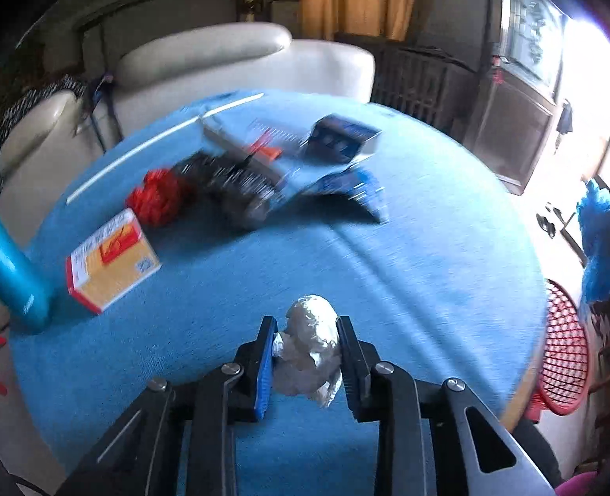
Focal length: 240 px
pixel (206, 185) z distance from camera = 19.8 centimetres
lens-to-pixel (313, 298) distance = 11.6 centimetres
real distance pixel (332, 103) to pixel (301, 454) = 65.6 centimetres
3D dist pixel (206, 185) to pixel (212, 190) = 0.8 centimetres
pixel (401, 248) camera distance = 21.3 centimetres
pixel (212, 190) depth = 20.1 centimetres
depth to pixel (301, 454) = 10.3 centimetres
